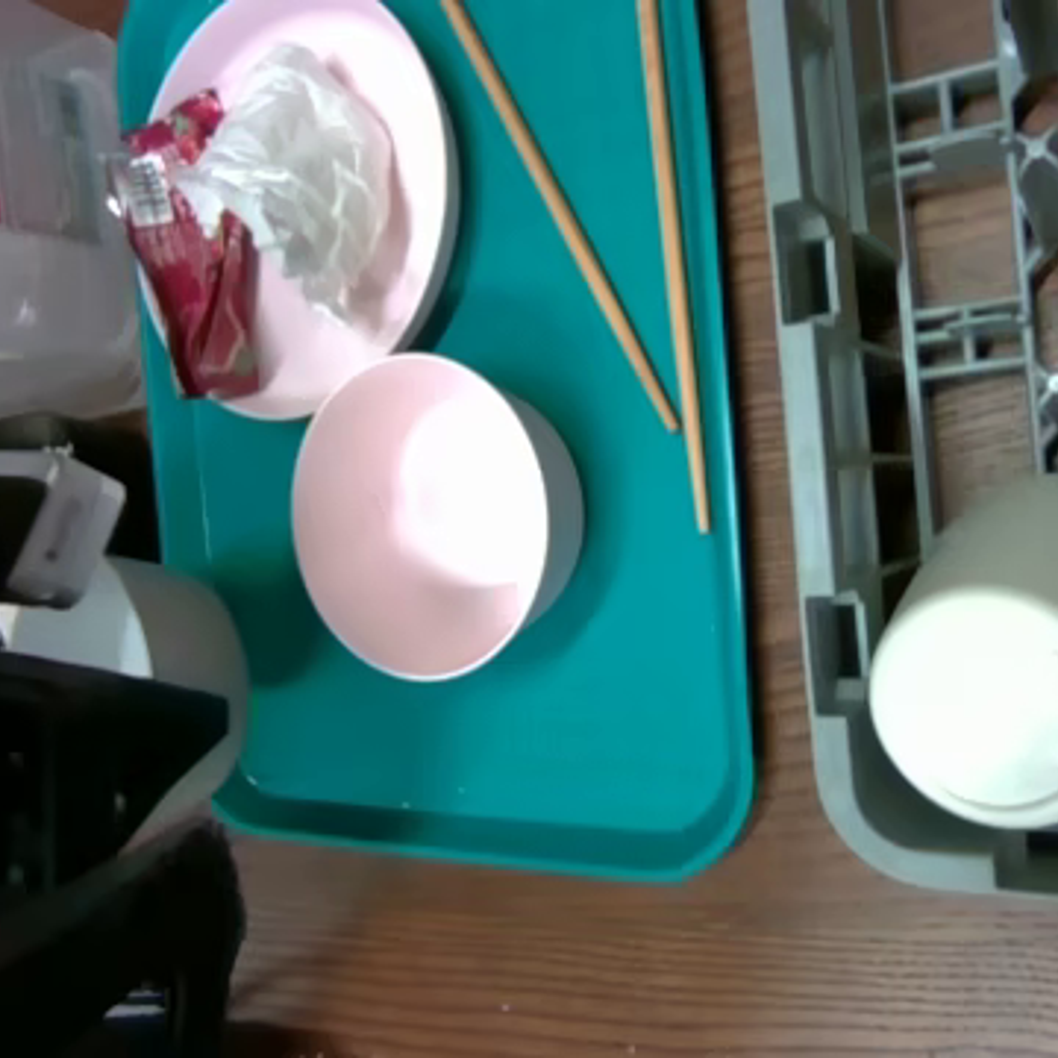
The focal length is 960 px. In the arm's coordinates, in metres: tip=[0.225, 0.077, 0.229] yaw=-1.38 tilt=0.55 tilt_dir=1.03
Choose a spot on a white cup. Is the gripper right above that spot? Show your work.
White cup: at (1044, 633)
Going straight down, the gripper lands at: (913, 651)
Offset right in the image ≈ 0.026 m
Offset up in the image ≈ 0.006 m
Image right, in the arm's axes = (cos(yaw), sin(yaw)) = (cos(-1.38), sin(-1.38)) = (0.190, -0.982)
Image up, in the arm's axes = (-sin(yaw), cos(yaw)) = (0.982, 0.190)
Move = offset right × image right + offset up × image up = 0.026 × (0.190, -0.982) + 0.006 × (0.982, 0.190) = (0.011, -0.024) m
Target = tip + move = (0.225, 0.077) + (0.011, -0.024) = (0.236, 0.053) m
Length of the move = √(0.011² + (-0.024)²) = 0.026 m
Lined up (within 0.02 m)? 0.026 ≥ 0.02, so no
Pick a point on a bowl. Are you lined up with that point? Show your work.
Bowl: at (436, 501)
Going straight down, the gripper lands at: (913, 651)
Offset right in the image ≈ -0.215 m
Offset up in the image ≈ 0.023 m
Image right, in the arm's axes = (cos(yaw), sin(yaw)) = (cos(-1.38), sin(-1.38)) = (0.190, -0.982)
Image up, in the arm's axes = (-sin(yaw), cos(yaw)) = (0.982, 0.190)
Move = offset right × image right + offset up × image up = -0.215 × (0.190, -0.982) + 0.023 × (0.982, 0.190) = (-0.018, 0.215) m
Target = tip + move = (0.225, 0.077) + (-0.018, 0.215) = (0.207, 0.292) m
Length of the move = √((-0.018)² + 0.215²) = 0.216 m
Lined up (within 0.02 m)? 0.216 ≥ 0.02, so no
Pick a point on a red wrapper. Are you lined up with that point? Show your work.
Red wrapper: at (201, 268)
Going straight down, the gripper lands at: (913, 651)
Offset right in the image ≈ -0.334 m
Offset up in the image ≈ 0.124 m
Image right, in the arm's axes = (cos(yaw), sin(yaw)) = (cos(-1.38), sin(-1.38)) = (0.190, -0.982)
Image up, in the arm's axes = (-sin(yaw), cos(yaw)) = (0.982, 0.190)
Move = offset right × image right + offset up × image up = -0.334 × (0.190, -0.982) + 0.124 × (0.982, 0.190) = (0.058, 0.352) m
Target = tip + move = (0.225, 0.077) + (0.058, 0.352) = (0.283, 0.429) m
Length of the move = √(0.058² + 0.352²) = 0.357 m
Lined up (within 0.02 m)? 0.357 ≥ 0.02, so no
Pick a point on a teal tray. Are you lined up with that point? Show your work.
Teal tray: at (559, 762)
Going straight down, the gripper lands at: (913, 651)
Offset right in the image ≈ -0.161 m
Offset up in the image ≈ -0.082 m
Image right, in the arm's axes = (cos(yaw), sin(yaw)) = (cos(-1.38), sin(-1.38)) = (0.190, -0.982)
Image up, in the arm's axes = (-sin(yaw), cos(yaw)) = (0.982, 0.190)
Move = offset right × image right + offset up × image up = -0.161 × (0.190, -0.982) + (-0.082) × (0.982, 0.190) = (-0.111, 0.143) m
Target = tip + move = (0.225, 0.077) + (-0.111, 0.143) = (0.114, 0.220) m
Length of the move = √((-0.111)² + 0.143²) = 0.181 m
Lined up (within 0.02 m)? 0.181 ≥ 0.02, so no
